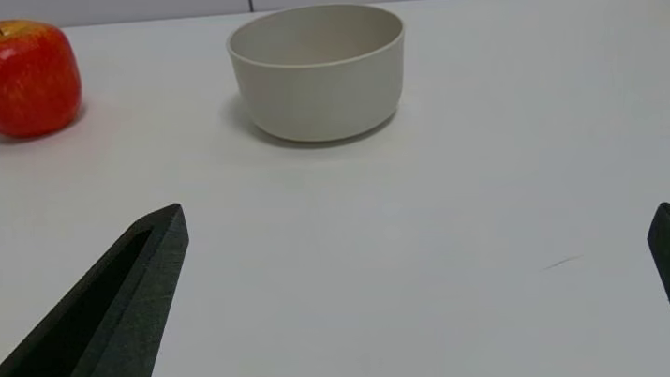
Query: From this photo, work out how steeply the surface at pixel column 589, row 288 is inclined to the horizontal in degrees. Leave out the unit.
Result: 0
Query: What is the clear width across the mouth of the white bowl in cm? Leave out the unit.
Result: 10.2
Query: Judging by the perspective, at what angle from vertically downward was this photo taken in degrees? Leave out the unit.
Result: 57
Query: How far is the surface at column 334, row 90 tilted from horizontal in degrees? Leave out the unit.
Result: 78
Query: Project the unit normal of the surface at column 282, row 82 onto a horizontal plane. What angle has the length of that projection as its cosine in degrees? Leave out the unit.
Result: 9
